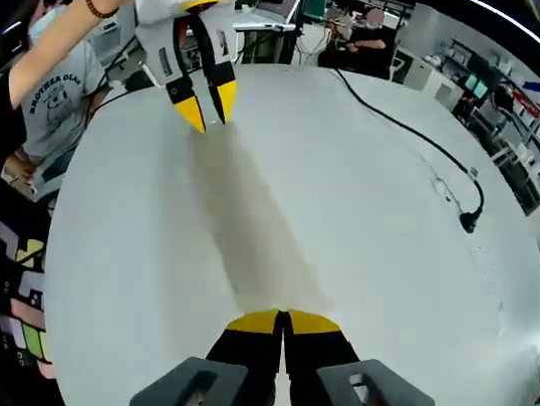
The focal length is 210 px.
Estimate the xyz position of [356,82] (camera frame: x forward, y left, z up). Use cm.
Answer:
(47.4, -22.8, 33.1)

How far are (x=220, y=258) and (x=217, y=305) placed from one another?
0.04 m

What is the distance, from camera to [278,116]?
12.20 inches

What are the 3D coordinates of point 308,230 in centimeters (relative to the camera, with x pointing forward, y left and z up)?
(20.1, -3.7, -2.7)

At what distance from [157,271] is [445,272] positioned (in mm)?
319

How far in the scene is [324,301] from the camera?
16.3 cm

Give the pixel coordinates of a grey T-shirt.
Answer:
[51,99]

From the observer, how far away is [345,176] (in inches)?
9.85

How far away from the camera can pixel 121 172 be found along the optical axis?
0.22 metres

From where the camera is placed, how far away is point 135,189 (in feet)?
0.68

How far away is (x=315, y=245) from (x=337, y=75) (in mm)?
502

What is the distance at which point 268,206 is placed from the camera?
212mm

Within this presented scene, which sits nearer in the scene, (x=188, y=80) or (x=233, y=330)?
(x=233, y=330)

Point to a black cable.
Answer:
(407, 125)

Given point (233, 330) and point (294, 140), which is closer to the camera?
point (233, 330)

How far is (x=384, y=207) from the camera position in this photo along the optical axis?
0.755 ft

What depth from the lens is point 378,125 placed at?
1.142 feet

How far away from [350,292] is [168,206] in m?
0.20

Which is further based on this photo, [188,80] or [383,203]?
[383,203]
